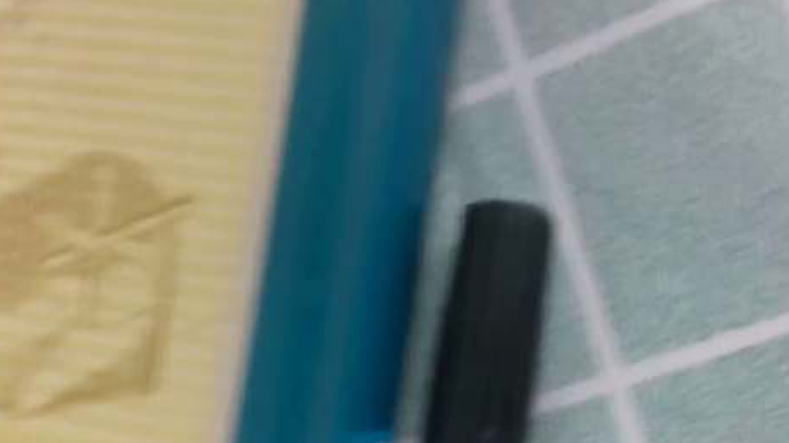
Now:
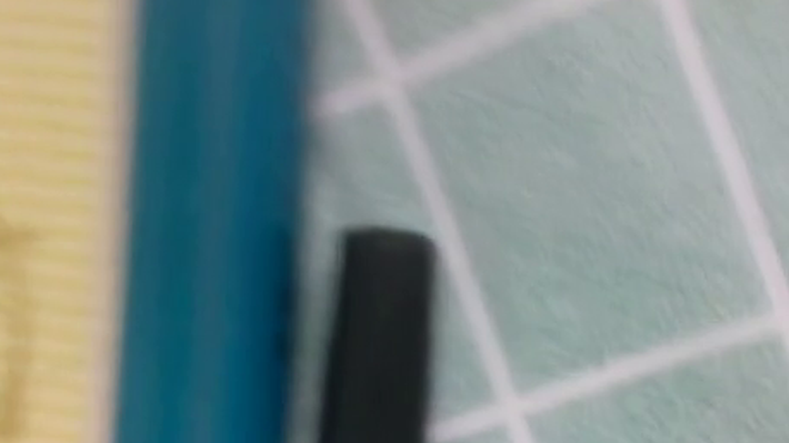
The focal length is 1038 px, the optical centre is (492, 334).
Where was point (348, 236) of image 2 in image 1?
[470, 209]
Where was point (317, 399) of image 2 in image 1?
[429, 368]
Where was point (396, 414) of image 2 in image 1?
[510, 377]
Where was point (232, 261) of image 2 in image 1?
[364, 221]
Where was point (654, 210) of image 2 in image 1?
[761, 187]
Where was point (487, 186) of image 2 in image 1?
[597, 166]
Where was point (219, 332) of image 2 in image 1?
[349, 288]
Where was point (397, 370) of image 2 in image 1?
[512, 334]
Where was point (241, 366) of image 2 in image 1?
[367, 323]
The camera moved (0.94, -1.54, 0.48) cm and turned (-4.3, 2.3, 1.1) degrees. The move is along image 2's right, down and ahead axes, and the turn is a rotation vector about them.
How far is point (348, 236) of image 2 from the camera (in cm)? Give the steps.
In image 1: (470, 209)
Lens distortion: small
With the camera's turn undone = (470, 209) rotated by (4.3, -2.3, -1.1) degrees = (425, 130)
Parallax in y = 130 - 236 = -106 px
Pixels from centre = 130 - 334 = -204 px
Depth = (focal length * move down - pixels from centre * move ahead) / parallax = (1038 * (-1.54) - (-204) * 0.48) / (-106) = (-1598.52 - (-97.92)) / (-106) = -1500.6 / (-106) = 14.2 cm
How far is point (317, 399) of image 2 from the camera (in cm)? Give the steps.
In image 1: (429, 368)
Lens distortion: small
With the camera's turn undone = (429, 368) rotated by (4.3, -2.3, -1.1) degrees = (387, 292)
Parallax in y = 292 - 399 = -107 px
Pixels from centre = 292 - 334 = -42 px
Depth = (focal length * move down - pixels from centre * move ahead) / parallax = (1038 * (-1.54) - (-42) * 0.48) / (-107) = (-1598.52 - (-20.16)) / (-107) = -1578.36 / (-107) = 14.8 cm
